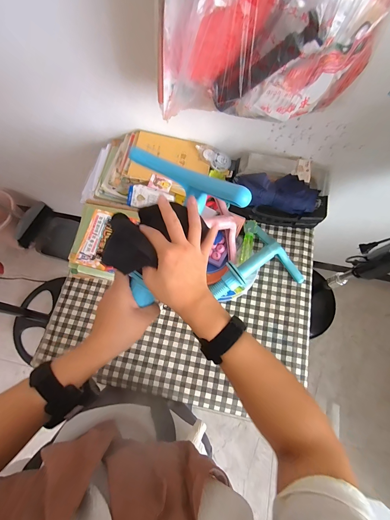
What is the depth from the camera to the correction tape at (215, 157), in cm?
70.9
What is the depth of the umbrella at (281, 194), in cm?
64.4
